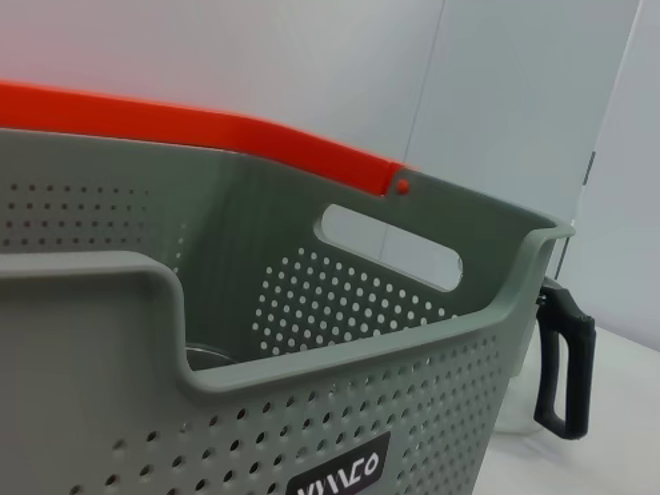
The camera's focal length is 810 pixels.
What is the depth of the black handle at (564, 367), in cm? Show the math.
Physical span ~ 10.9 cm
Edges: (562, 436), (567, 290)
Span in the image = sqrt((567 - 562)**2 + (436 - 290)**2) = 146 px
Depth = focal length * physical span / span in the image = 810 * 10.9 / 146 = 60.5 cm
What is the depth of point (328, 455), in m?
0.28
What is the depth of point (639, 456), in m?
0.65
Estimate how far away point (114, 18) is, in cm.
46.2
